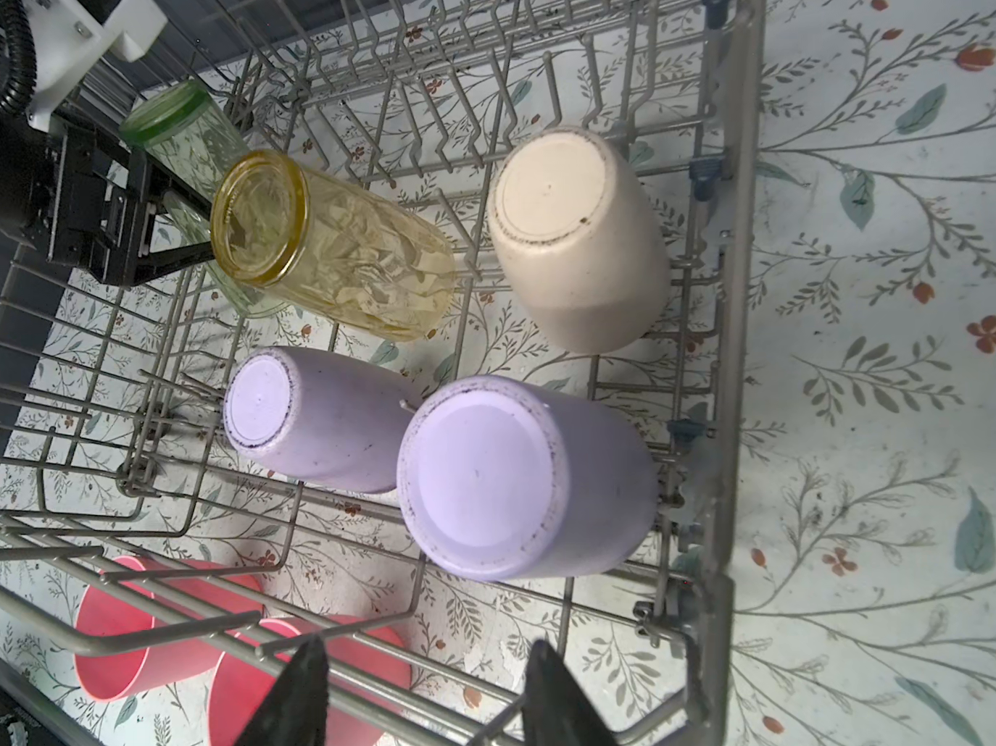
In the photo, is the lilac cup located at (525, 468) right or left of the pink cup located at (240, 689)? right
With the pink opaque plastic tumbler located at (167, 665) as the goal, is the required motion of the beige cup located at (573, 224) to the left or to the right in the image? left
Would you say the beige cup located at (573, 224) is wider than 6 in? no
